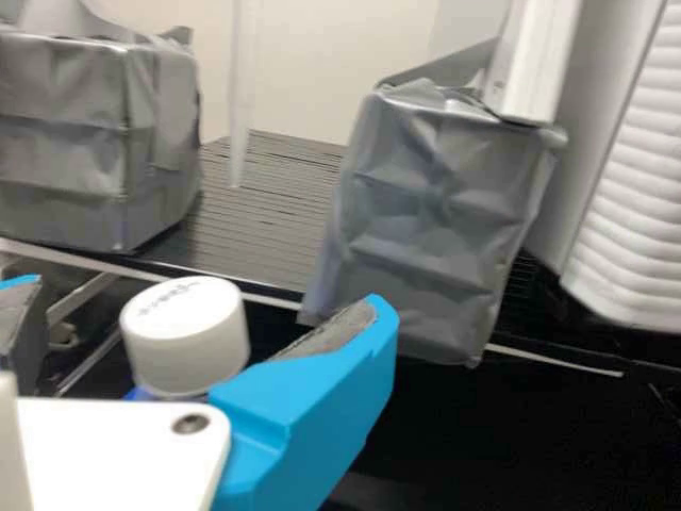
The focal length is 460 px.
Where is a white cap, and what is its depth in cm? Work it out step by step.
Location: (183, 327)
Edges: (127, 348), (246, 325)
Size in pixels = sqrt((246 - 127)^2 + (348 - 325)^2) = 121 px
Actual size ≈ 4.0 cm
Distance = focal length * actual size / size in pixels = 460 * 4.0 / 121 = 15.2 cm
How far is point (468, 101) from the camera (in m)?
0.20
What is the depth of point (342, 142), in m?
0.74
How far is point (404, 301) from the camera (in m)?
0.23
